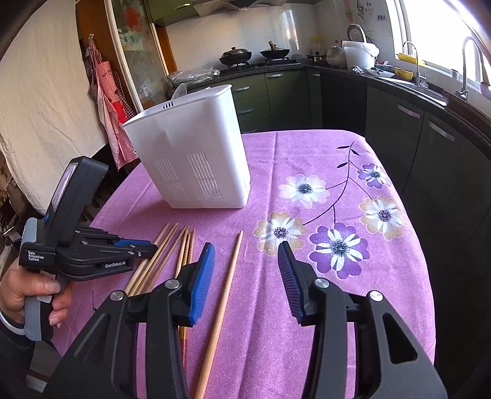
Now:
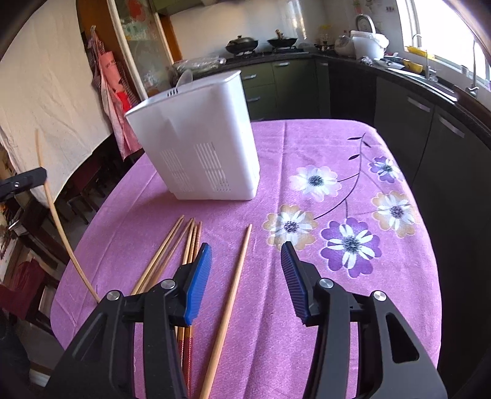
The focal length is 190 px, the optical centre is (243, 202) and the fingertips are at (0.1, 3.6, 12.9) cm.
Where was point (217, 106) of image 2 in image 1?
[210, 119]
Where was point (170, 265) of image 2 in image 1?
[165, 270]
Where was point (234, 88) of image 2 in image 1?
[226, 102]
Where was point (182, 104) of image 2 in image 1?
[177, 116]
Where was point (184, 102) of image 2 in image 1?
[179, 114]
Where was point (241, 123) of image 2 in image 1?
[231, 135]
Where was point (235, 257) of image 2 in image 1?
[227, 262]
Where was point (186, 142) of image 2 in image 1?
[180, 153]
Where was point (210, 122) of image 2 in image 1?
[203, 133]
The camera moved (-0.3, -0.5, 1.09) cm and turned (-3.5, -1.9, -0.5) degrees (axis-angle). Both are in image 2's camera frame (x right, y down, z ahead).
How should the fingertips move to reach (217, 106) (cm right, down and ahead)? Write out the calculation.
In image 1: (210, 119)
Lens distortion: too large to triangulate
Depth ≈ 15.7 cm
Right of the camera ≈ -2.4 cm
Down from the camera ≈ -8.8 cm
From the fingertips = (right, down, depth) − fingertips = (-2.4, -8.8, 15.7) − (0.1, 3.6, 12.9) = (-2.5, -12.4, 2.8) cm
Between the fingers? no
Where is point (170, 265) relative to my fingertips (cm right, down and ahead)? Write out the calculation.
In image 1: (165, 270)
Lens distortion: too large to triangulate
Depth ≈ 21.2 cm
Right of the camera ≈ -9.0 cm
Down from the camera ≈ 7.7 cm
From the fingertips = (right, down, depth) − fingertips = (-9.0, 7.7, 21.2) − (0.1, 3.6, 12.9) = (-9.1, 4.1, 8.3) cm
Between the fingers? no
